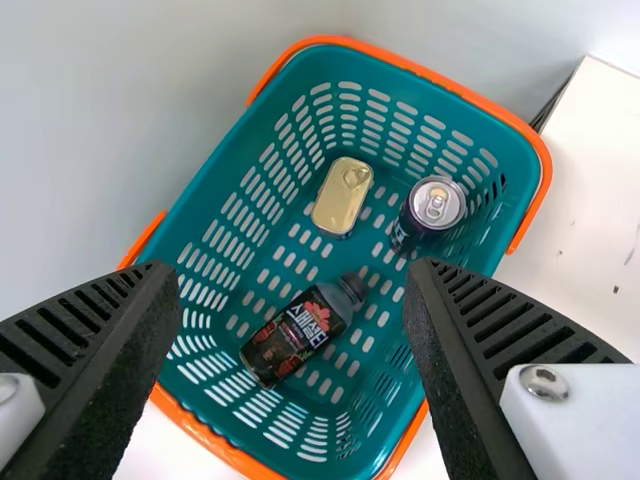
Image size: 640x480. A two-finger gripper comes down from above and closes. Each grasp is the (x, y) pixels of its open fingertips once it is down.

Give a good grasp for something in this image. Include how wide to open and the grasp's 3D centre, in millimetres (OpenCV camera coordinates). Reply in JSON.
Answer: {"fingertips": [[316, 190], [369, 214]], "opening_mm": 78, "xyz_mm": [30, -42, 520]}

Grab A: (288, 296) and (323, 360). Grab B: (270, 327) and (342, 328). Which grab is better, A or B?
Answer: A

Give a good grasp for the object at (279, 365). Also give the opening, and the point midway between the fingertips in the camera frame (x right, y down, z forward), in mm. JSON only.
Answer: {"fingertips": [[286, 297], [331, 353]], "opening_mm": 85, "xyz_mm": [-14, 109, 465]}

